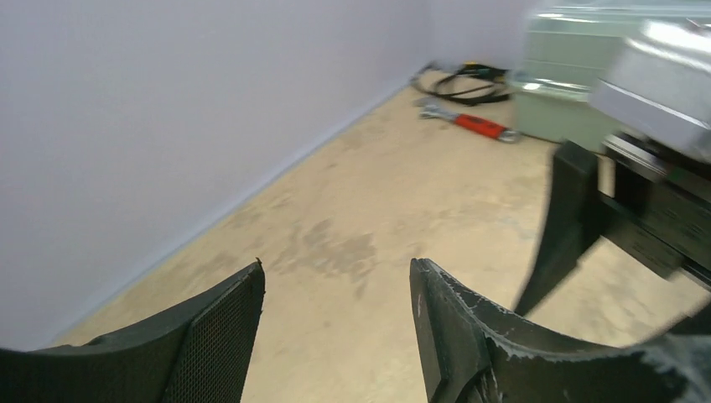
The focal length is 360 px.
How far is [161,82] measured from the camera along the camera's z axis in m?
0.570

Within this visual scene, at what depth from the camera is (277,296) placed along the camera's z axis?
0.533 m

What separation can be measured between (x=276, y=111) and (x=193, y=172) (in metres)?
0.199

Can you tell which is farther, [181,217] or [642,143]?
[181,217]

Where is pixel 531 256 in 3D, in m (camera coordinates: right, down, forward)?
(0.229, 0.069, 0.482)

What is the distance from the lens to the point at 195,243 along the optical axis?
0.660 meters

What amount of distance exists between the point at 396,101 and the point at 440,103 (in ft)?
0.371

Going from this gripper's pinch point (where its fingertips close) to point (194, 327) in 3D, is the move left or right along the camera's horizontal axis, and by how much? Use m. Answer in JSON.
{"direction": "left", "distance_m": 0.029}

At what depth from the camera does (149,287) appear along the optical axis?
1.993 feet

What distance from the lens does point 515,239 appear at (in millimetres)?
506

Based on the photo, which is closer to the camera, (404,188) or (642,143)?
(642,143)

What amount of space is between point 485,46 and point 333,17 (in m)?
0.368

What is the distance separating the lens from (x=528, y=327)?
3.19 inches

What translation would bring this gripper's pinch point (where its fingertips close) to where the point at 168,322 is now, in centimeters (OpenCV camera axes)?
(-3.5, 0.2, -6.8)

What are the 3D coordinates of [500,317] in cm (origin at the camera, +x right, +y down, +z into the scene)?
(3.4, 2.7, 8.7)

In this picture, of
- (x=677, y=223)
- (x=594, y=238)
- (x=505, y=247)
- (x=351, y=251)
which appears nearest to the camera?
(x=677, y=223)

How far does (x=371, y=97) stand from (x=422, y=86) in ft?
0.417

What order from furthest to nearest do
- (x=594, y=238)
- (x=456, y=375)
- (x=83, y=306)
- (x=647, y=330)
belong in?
(x=83, y=306), (x=647, y=330), (x=594, y=238), (x=456, y=375)

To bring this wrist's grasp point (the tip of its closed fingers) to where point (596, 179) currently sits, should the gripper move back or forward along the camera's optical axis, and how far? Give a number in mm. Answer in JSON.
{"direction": "forward", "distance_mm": 20}

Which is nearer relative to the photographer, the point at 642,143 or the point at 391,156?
the point at 642,143

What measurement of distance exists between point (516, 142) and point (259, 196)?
49.8cm

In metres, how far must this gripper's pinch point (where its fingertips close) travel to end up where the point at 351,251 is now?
0.416

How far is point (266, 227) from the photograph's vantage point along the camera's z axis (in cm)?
64.6

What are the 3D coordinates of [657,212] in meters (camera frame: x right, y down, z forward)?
(0.133, 0.004, 0.159)

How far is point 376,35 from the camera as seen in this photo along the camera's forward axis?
816mm

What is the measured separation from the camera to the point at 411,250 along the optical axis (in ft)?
1.753

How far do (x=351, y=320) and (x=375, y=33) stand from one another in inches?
24.95
